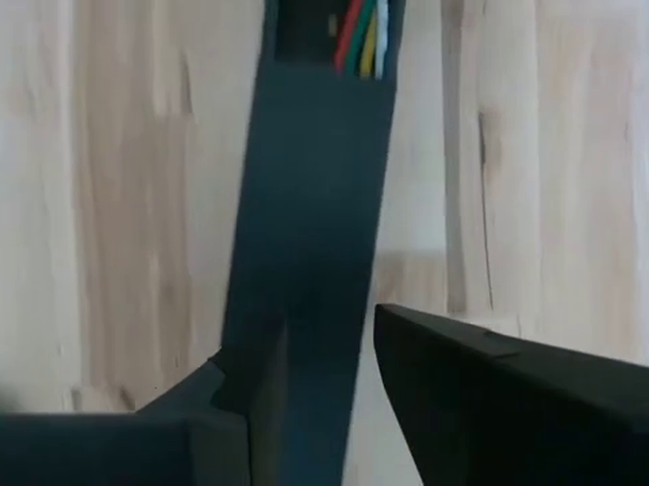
Depth reading at pixel [145, 375]?
203 millimetres

is pixel [392, 219] further away than 100 millimetres from cam
Yes or no?
yes

I'd like to know the distance between pixel [221, 231] and pixel [145, 375].
78 millimetres

In this image, is pixel [223, 47] over 100 millimetres away from the camera? Yes or no?
yes

Say the depth of pixel [221, 231].
209 millimetres

Please determine how far apart pixel [511, 139] and pixel [98, 294] are.
214 millimetres

